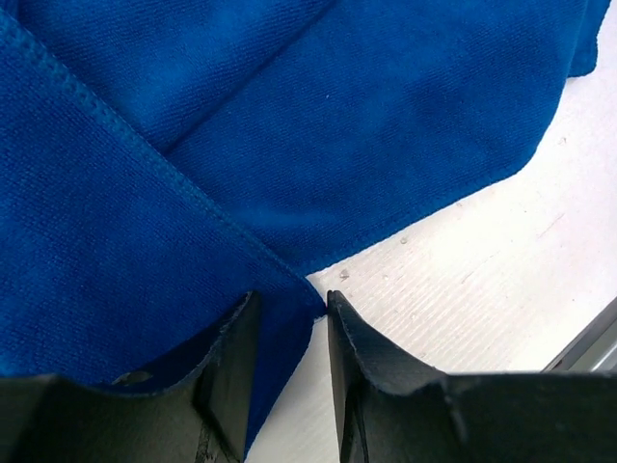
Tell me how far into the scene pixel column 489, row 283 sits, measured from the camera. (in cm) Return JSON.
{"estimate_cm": 18}
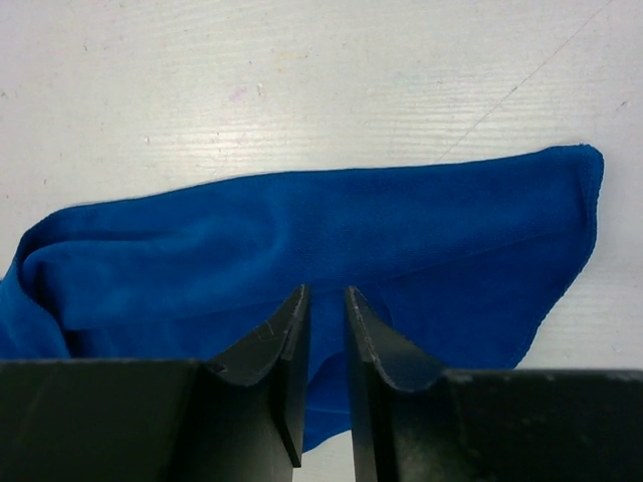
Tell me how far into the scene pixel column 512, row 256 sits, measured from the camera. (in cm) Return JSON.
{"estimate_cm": 20}
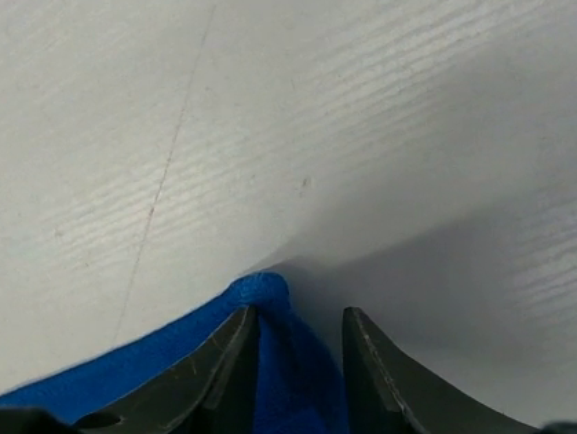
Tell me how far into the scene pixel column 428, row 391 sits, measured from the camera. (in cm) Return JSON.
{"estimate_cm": 9}
